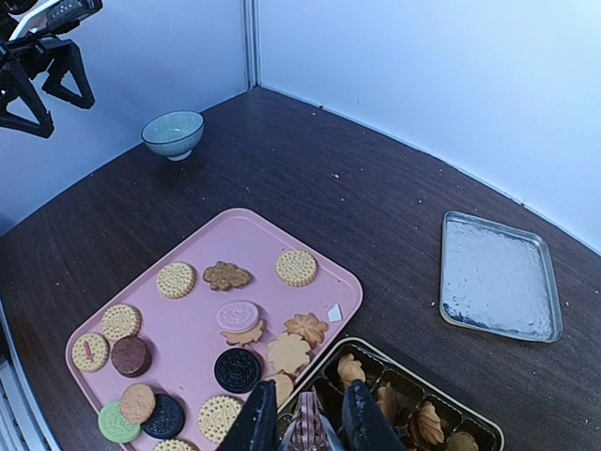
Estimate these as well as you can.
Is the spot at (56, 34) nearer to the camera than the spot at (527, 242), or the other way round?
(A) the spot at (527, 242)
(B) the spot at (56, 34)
(B)
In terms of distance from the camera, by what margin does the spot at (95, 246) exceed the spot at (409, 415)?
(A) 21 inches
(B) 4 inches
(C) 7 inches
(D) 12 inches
(C)
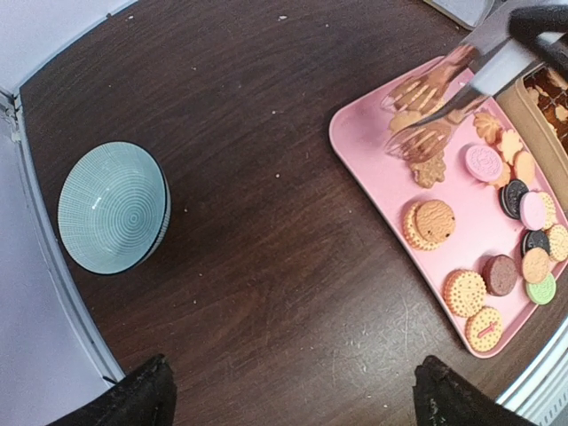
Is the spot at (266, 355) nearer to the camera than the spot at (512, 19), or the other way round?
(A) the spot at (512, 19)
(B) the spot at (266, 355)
(A)
